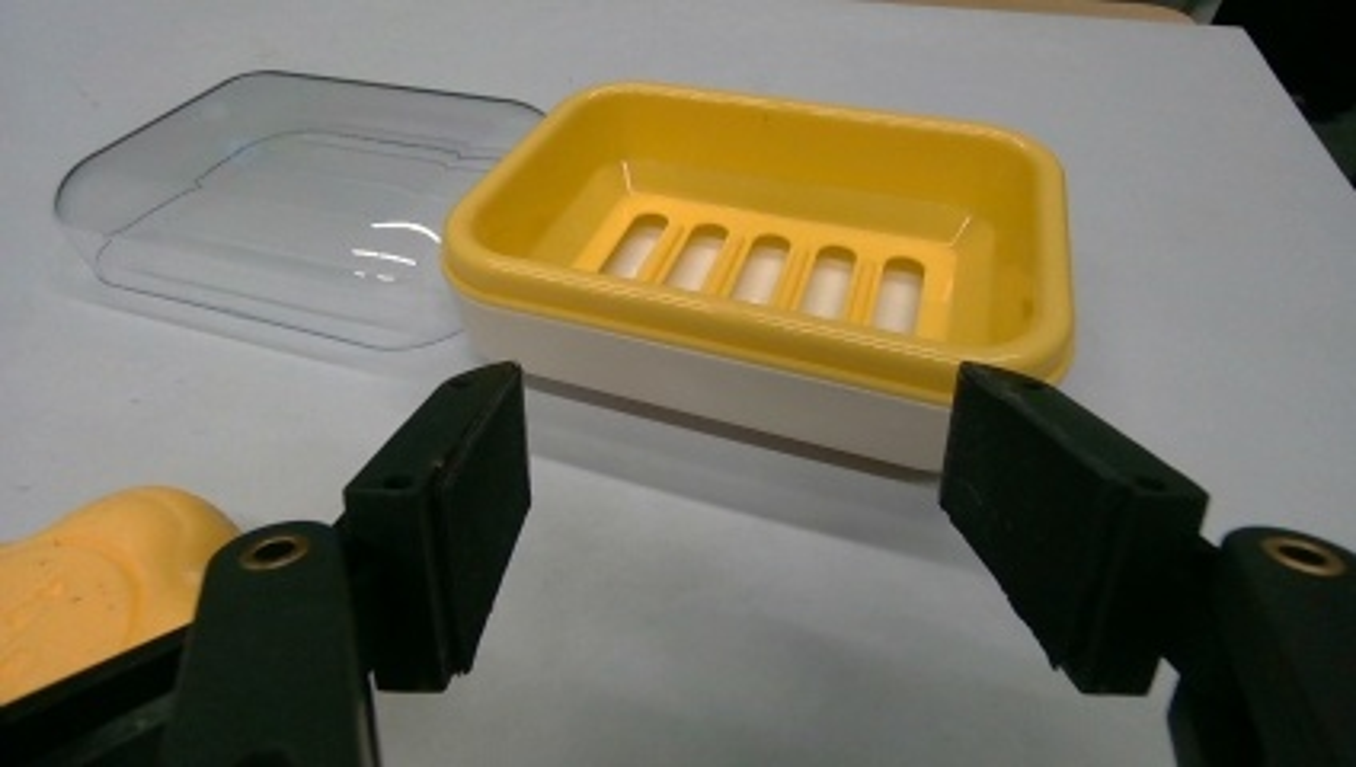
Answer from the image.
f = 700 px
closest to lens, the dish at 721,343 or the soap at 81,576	soap
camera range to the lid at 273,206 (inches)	8.9
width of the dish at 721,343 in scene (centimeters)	12.6
